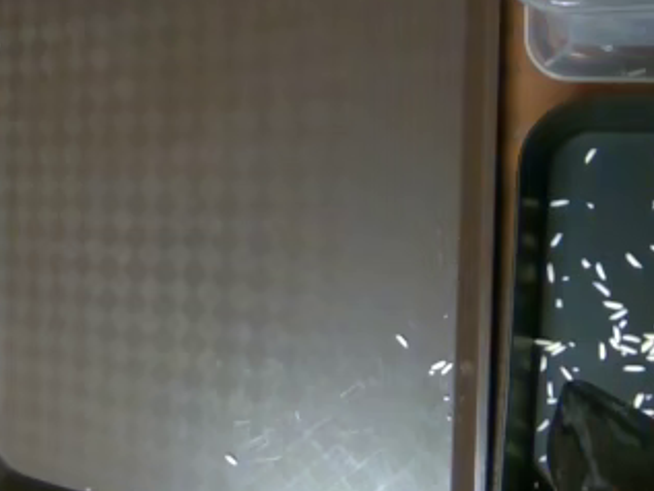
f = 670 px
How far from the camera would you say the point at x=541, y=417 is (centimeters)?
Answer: 29.4 cm.
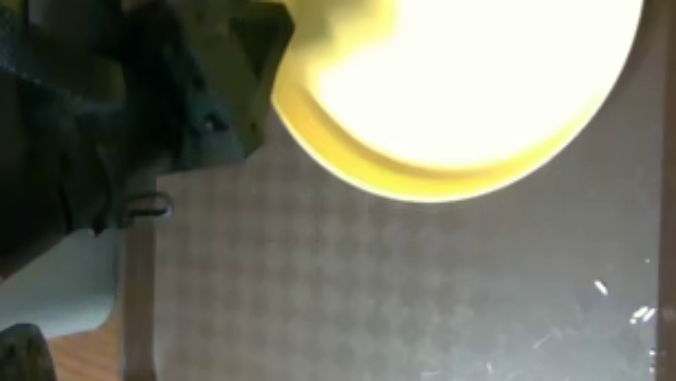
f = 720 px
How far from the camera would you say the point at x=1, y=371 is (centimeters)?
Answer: 8.9 cm.
